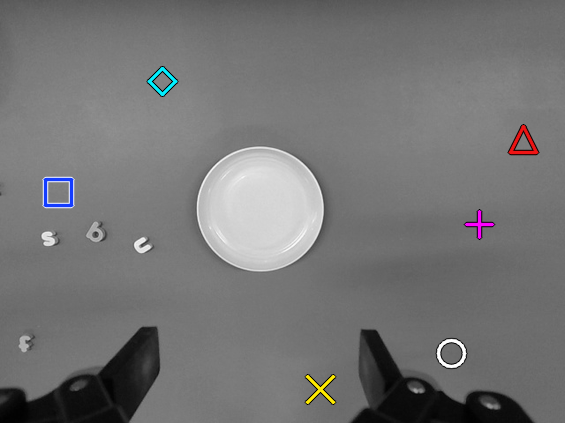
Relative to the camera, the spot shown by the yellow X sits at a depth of 24.1 inches.
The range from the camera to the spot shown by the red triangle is 21.6 inches.
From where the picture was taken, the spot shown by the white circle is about 23.7 inches away.
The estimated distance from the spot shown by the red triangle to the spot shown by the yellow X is 21.6 inches.
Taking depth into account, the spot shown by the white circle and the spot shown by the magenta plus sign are 9.3 inches apart.
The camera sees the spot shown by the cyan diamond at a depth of 20.7 inches.
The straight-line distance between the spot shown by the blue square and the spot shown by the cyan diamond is 9.8 inches.
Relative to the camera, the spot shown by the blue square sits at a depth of 21.7 inches.
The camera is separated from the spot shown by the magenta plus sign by 22.4 inches.
